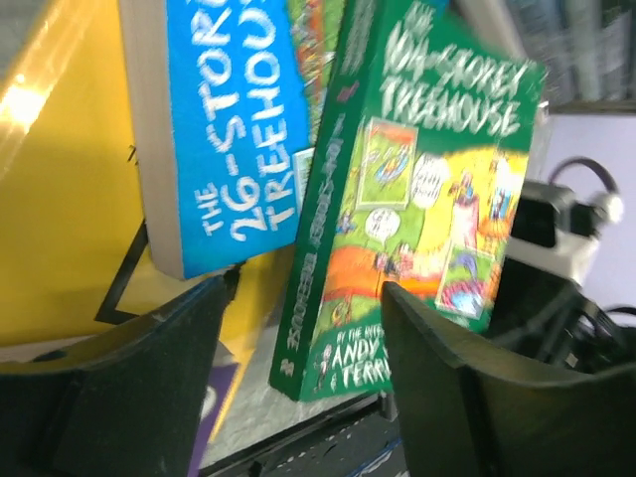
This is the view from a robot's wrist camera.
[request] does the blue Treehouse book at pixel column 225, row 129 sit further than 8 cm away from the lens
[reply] yes
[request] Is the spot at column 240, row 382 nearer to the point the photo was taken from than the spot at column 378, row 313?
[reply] no
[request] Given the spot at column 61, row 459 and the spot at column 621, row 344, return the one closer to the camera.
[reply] spot at column 61, row 459
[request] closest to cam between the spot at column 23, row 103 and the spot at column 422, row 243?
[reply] spot at column 23, row 103
